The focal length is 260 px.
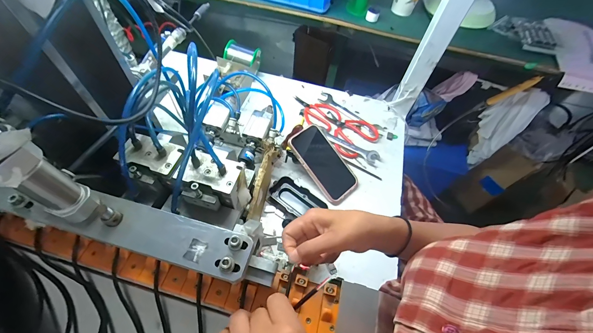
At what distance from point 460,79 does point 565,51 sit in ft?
0.814

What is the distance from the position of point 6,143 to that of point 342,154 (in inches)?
18.97

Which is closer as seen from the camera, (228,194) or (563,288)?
(563,288)

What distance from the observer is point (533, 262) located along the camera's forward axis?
0.680 feet

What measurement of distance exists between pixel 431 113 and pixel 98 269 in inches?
38.77

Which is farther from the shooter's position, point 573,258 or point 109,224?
point 109,224

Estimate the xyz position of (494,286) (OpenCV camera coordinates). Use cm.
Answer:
(16.3, 9.9, 21.2)

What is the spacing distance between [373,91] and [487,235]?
1095 mm

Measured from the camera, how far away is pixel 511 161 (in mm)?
1004

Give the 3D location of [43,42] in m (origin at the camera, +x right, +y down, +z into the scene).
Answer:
(-0.214, -0.105, 0.218)

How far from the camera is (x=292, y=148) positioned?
486mm

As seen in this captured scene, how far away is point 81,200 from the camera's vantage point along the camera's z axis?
223mm

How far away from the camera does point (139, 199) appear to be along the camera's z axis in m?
0.304

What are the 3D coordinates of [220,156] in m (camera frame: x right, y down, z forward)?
(-0.092, -0.012, 0.310)

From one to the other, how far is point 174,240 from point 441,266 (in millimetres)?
255

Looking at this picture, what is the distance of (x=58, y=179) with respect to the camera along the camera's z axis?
0.202 meters

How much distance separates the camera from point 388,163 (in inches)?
21.75

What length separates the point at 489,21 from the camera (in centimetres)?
64.2

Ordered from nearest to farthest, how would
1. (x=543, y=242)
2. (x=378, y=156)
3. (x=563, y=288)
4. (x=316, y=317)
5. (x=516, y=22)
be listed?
(x=563, y=288) → (x=543, y=242) → (x=316, y=317) → (x=378, y=156) → (x=516, y=22)

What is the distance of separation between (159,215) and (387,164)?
447mm

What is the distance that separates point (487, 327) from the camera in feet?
0.638

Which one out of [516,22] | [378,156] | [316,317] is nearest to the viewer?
[316,317]

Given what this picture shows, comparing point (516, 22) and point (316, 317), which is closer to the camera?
point (316, 317)
